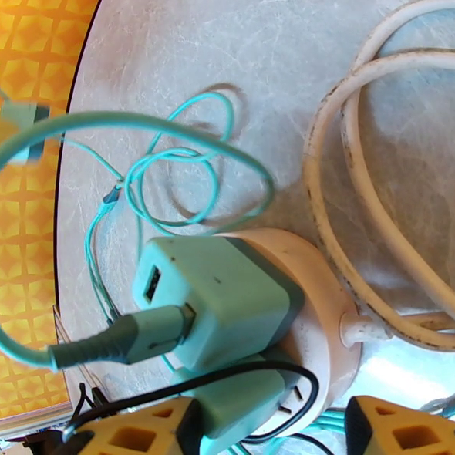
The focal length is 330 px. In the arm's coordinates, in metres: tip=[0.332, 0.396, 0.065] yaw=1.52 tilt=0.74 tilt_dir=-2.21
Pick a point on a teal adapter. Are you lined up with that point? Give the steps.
Teal adapter: pixel (217, 294)
Going straight down, the gripper lands at: (331, 362)
Error right in the image ≈ -0.018 m
Error up in the image ≈ 0.032 m
Image right, in the arm's axes = (cos(yaw), sin(yaw)) = (cos(1.52), sin(1.52)) = (0.051, 0.999)
Image up, in the arm's axes = (-sin(yaw), cos(yaw)) = (-0.999, 0.051)
Move = error right * image right + error up * image up = -0.018 * (0.051, 0.999) + 0.032 * (-0.999, 0.051) = (-0.033, -0.016) m
New position = tip + move = (0.332, 0.396) + (-0.033, -0.016) = (0.299, 0.380) m
Length of the move = sqrt((-0.033)^2 + (-0.016)^2) = 0.037 m
Lined up (within 0.02 m)? 0.037 >= 0.02, so no
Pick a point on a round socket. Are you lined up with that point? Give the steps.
Round socket: pixel (328, 311)
Going straight down, the gripper lands at: (331, 362)
Error right in the image ≈ -0.005 m
Error up in the image ≈ 0.019 m
Image right, in the arm's axes = (cos(yaw), sin(yaw)) = (cos(1.52), sin(1.52)) = (0.051, 0.999)
Image up, in the arm's axes = (-sin(yaw), cos(yaw)) = (-0.999, 0.051)
Move = error right * image right + error up * image up = -0.005 * (0.051, 0.999) + 0.019 * (-0.999, 0.051) = (-0.019, -0.004) m
New position = tip + move = (0.332, 0.396) + (-0.019, -0.004) = (0.313, 0.392) m
Length of the move = sqrt((-0.019)^2 + (-0.004)^2) = 0.019 m
Lined up (within 0.02 m)? 0.019 < 0.02, so yes
